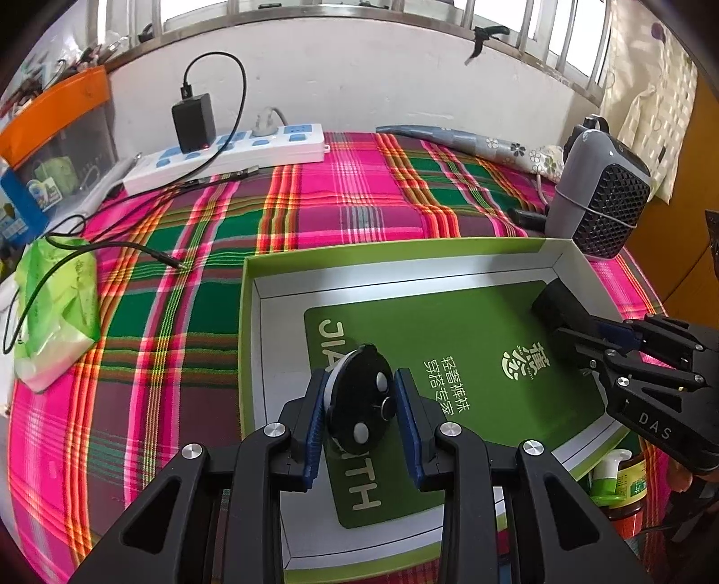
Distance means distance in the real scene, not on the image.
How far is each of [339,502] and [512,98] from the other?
0.700 metres

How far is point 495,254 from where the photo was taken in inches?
6.62

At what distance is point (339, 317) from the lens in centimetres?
15.4

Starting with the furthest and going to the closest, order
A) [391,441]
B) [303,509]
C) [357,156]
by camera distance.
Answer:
[357,156] > [391,441] > [303,509]

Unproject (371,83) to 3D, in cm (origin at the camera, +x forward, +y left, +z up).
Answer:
(37.3, -2.4, 39.1)

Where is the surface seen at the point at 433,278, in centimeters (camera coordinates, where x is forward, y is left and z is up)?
(17.5, -4.9, 1.7)

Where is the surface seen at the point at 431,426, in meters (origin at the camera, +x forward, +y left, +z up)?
(0.078, -0.023, -0.038)

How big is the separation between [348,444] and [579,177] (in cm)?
25.3

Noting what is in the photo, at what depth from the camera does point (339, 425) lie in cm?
9.2

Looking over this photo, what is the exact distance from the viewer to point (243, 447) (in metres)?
0.066

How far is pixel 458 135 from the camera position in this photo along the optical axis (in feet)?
1.035

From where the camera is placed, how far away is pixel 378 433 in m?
0.107

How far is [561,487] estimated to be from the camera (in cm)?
4.4

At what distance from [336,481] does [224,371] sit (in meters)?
0.079

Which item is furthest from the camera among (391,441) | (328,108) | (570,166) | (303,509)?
(328,108)

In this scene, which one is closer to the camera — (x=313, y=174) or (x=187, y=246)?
(x=187, y=246)

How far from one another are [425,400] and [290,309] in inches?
3.71

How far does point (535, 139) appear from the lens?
0.483 meters

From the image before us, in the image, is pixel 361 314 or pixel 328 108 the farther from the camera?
pixel 328 108

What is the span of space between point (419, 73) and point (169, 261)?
1.650ft

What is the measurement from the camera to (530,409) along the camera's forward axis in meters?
0.128

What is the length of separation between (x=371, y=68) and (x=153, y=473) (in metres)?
0.574

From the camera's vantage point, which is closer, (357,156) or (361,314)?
(361,314)
